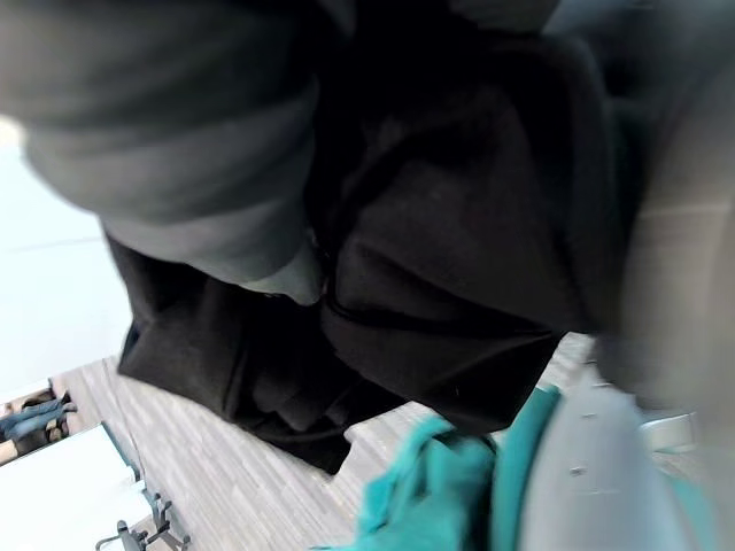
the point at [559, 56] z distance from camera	2.9 inches.
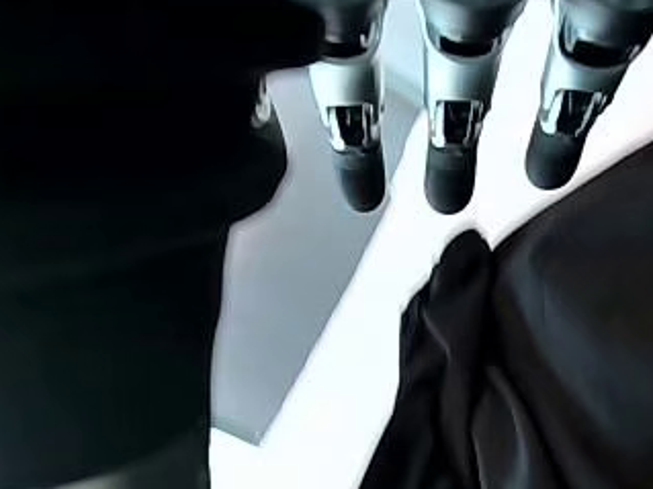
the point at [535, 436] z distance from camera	8.0 inches.
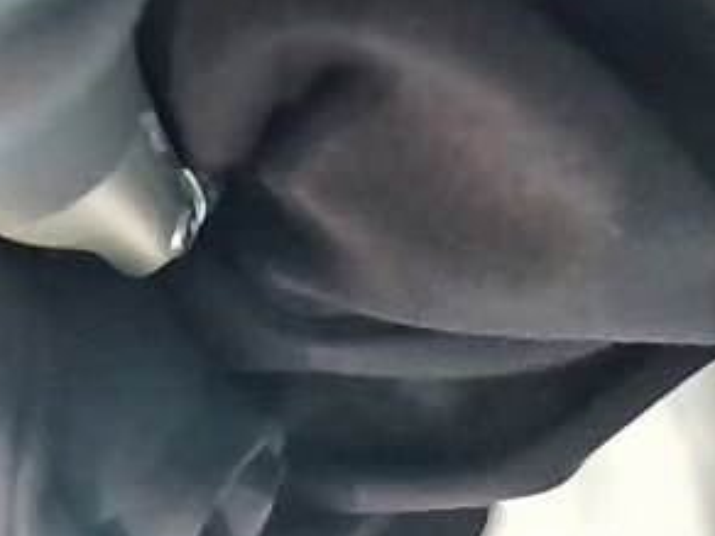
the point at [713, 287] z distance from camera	4.4 inches.
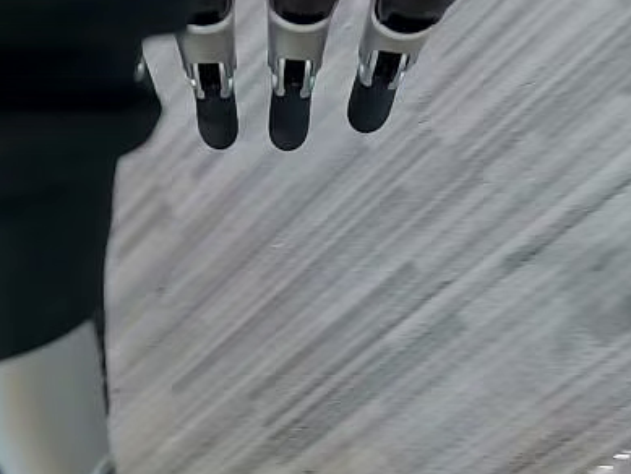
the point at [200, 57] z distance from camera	5.6 inches.
